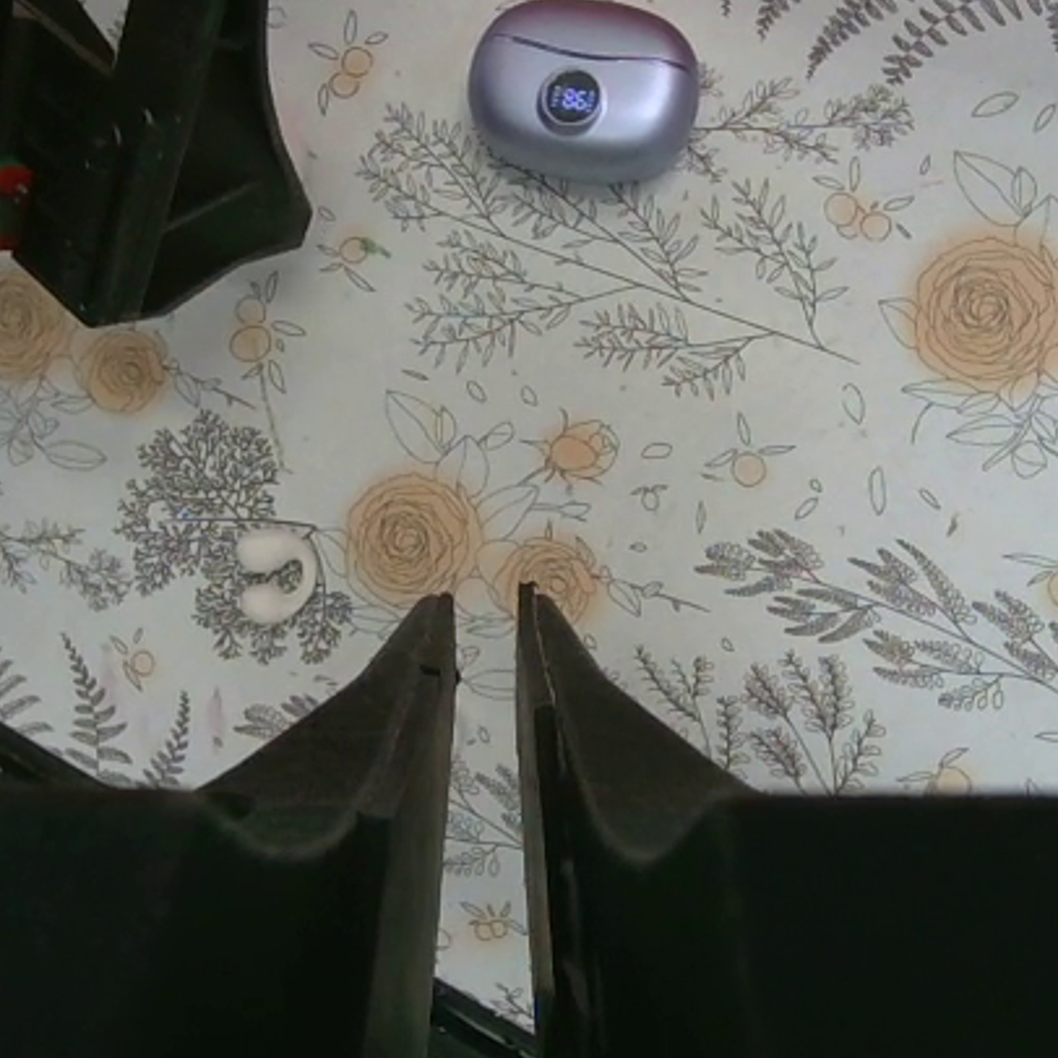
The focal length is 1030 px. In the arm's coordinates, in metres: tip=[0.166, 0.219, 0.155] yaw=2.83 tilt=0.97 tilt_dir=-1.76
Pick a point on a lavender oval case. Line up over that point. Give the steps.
Lavender oval case: at (582, 84)
Where the gripper would land: (580, 600)
Offset right in the picture ≈ 0.005 m
Offset up in the picture ≈ 0.136 m
Picture right, in the arm's axes = (cos(yaw), sin(yaw)) = (cos(2.83), sin(2.83)) = (-0.952, 0.307)
Picture up, in the arm's axes = (-sin(yaw), cos(yaw)) = (-0.307, -0.952)
Move = offset right × picture right + offset up × picture up = 0.005 × (-0.952, 0.307) + 0.136 × (-0.307, -0.952) = (-0.047, -0.128) m
Goal = tip + move = (0.166, 0.219) + (-0.047, -0.128) = (0.119, 0.091) m
Distance to move = √((-0.047)² + (-0.128)²) = 0.136 m
Lined up to begin with (within 0.02 m)? 0.136 ≥ 0.02, so no
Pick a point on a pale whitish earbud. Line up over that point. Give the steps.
Pale whitish earbud: at (269, 553)
Where the gripper would land: (580, 600)
Offset right in the picture ≈ -0.088 m
Offset up in the picture ≈ 0.014 m
Picture right, in the arm's axes = (cos(yaw), sin(yaw)) = (cos(2.83), sin(2.83)) = (-0.952, 0.307)
Picture up, in the arm's axes = (-sin(yaw), cos(yaw)) = (-0.307, -0.952)
Move = offset right × picture right + offset up × picture up = -0.088 × (-0.952, 0.307) + 0.014 × (-0.307, -0.952) = (0.079, -0.040) m
Goal = tip + move = (0.166, 0.219) + (0.079, -0.040) = (0.245, 0.179) m
Distance to move = √(0.079² + (-0.040)²) = 0.089 m
Lined up to begin with (within 0.02 m)? 0.089 ≥ 0.02, so no
